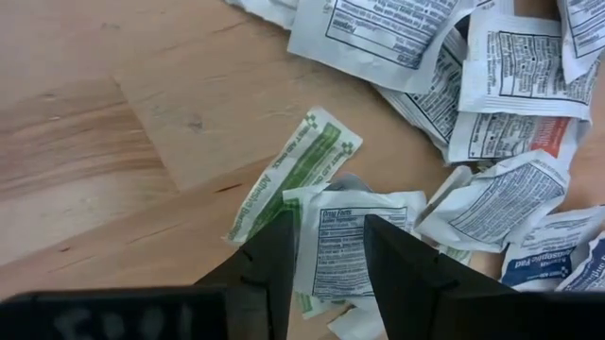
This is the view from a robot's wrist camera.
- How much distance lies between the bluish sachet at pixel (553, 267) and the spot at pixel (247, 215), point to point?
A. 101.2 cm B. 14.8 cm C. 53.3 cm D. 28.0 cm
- B
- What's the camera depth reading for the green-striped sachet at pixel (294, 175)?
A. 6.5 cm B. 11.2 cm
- B
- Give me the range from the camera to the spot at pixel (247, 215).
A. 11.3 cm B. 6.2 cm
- A
